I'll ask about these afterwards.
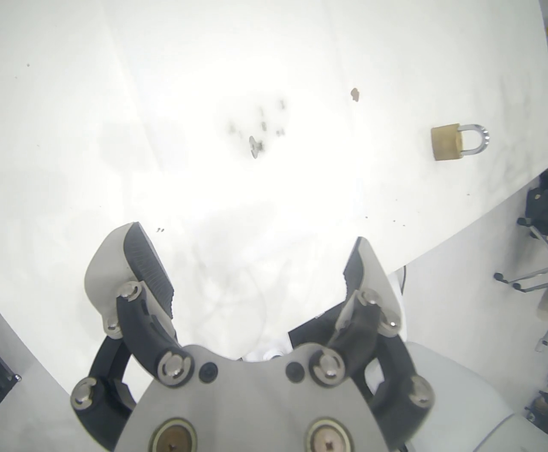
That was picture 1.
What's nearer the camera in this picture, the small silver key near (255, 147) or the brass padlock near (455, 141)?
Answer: small silver key
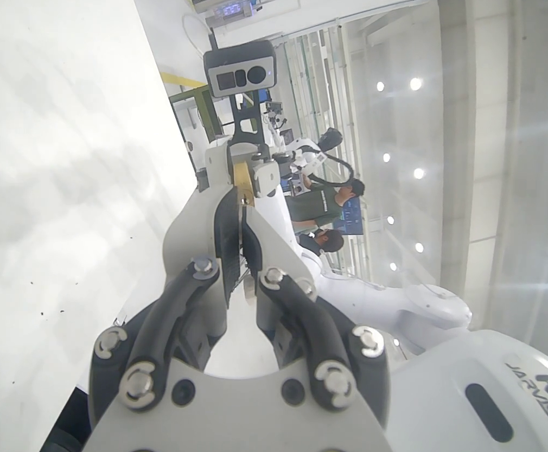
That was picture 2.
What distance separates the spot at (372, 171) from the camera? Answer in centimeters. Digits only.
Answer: 524.4
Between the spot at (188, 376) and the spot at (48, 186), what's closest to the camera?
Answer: spot at (188, 376)
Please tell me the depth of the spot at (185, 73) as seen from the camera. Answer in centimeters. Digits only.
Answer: 297.1
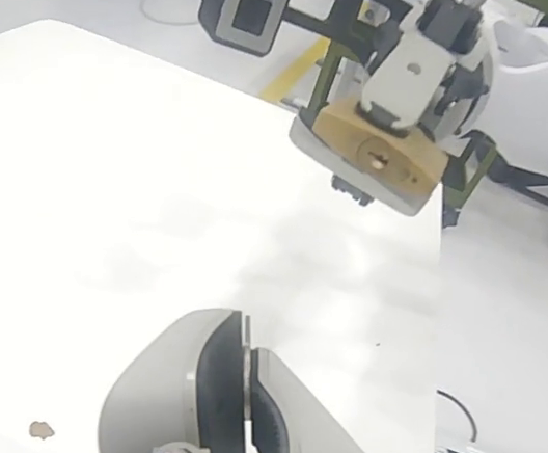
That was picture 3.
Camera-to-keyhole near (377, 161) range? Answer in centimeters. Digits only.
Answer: 17.2
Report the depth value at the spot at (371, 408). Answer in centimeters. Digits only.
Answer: 34.5
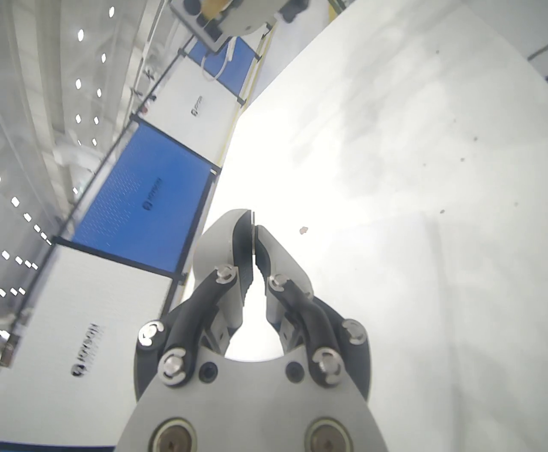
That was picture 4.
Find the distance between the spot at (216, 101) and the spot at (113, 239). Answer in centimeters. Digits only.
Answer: 234.5
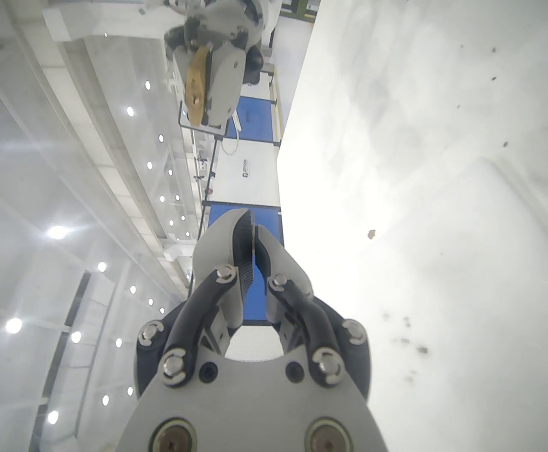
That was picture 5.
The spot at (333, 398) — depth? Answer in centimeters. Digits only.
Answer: 5.3
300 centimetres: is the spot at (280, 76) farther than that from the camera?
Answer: yep
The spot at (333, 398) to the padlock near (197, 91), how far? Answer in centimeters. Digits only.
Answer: 17.5
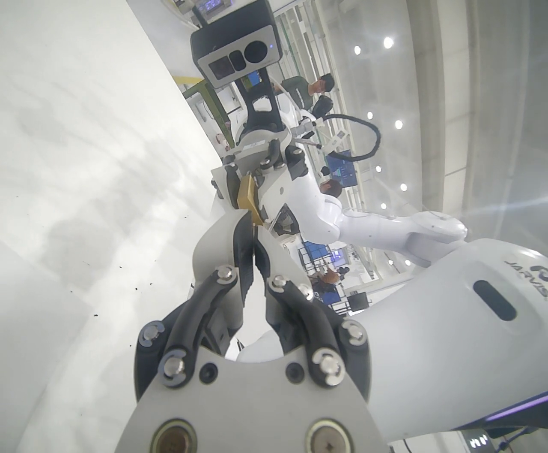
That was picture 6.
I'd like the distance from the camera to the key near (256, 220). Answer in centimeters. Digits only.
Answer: 13.8
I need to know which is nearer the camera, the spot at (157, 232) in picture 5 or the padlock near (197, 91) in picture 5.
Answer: padlock near (197, 91) in picture 5
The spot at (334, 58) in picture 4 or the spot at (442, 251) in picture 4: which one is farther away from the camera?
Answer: spot at (334, 58) in picture 4
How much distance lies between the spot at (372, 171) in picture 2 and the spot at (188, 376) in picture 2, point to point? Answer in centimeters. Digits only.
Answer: 565.1
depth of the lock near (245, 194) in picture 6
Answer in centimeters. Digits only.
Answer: 13.5
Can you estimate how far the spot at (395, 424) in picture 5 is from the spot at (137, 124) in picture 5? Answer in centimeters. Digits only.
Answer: 579.4
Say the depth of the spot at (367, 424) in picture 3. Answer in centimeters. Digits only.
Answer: 33.2
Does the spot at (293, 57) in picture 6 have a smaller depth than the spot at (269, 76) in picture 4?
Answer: nope
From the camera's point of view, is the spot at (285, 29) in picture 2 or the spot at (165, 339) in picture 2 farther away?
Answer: spot at (285, 29) in picture 2
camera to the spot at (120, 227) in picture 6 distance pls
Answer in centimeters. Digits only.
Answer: 22.7
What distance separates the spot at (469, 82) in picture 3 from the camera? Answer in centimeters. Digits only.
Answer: 21.9
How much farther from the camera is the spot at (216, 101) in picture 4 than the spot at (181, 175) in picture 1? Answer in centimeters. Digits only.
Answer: 273.3
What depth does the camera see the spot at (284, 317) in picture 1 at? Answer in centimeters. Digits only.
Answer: 25.4
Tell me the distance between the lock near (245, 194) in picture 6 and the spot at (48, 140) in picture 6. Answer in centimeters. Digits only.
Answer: 20.7
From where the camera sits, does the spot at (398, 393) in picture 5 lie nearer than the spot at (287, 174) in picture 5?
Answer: yep
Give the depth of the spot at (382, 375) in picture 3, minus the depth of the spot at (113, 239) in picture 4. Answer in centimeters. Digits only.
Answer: -141.5
